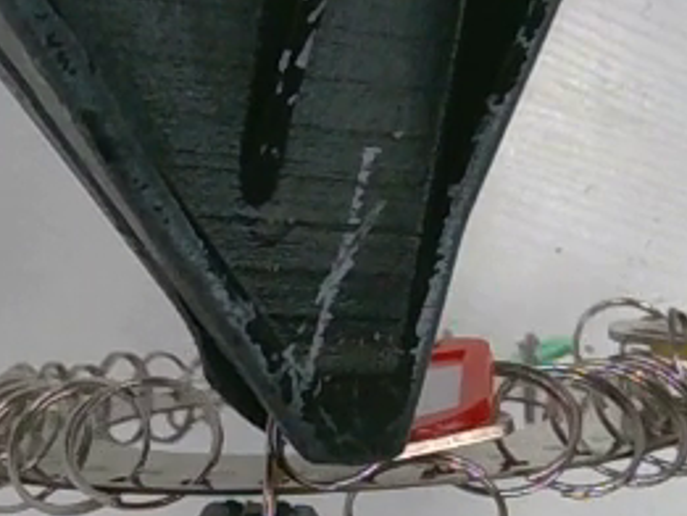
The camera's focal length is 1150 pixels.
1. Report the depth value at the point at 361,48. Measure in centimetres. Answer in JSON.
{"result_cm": 11.2}
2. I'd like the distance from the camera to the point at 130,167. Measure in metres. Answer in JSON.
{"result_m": 0.105}
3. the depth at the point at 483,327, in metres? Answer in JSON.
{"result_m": 0.379}
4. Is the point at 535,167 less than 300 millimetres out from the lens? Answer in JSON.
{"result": false}
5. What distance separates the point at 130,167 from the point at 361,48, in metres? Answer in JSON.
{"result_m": 0.025}
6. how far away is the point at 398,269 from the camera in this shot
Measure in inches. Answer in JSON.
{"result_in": 4.8}
